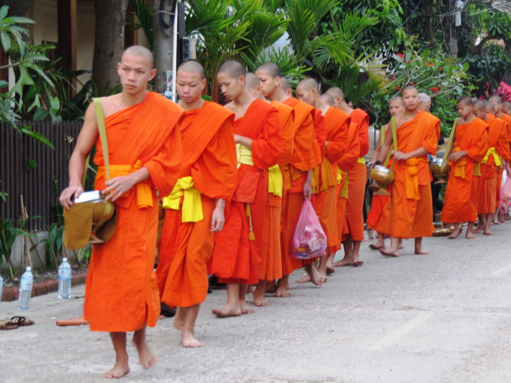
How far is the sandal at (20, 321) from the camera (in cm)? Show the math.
Opposite edges: (10, 321), (33, 321)
Actual size ≈ 16.6 cm
Size in the image = 33 − 10 = 23 px
Focal length ≈ 1670 px
Depth = focal length × actual size / size in the image = 1670 × 16.6 / 23 = 1205.3 cm
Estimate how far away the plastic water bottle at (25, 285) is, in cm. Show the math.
Opposite edges: (28, 266), (23, 310)
Actual size ≈ 34.9 cm
Size in the image = √((28 − 23)² + (310 − 266)²) = 44 px
Depth = focal length × actual size / size in the image = 1670 × 34.9 / 44 = 1324.6 cm
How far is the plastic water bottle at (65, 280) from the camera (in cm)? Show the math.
Opposite edges: (65, 257), (65, 298)
Actual size ≈ 34.9 cm
Size in the image = 298 − 257 = 41 px
Depth = focal length × actual size / size in the image = 1670 × 34.9 / 41 = 1421.5 cm
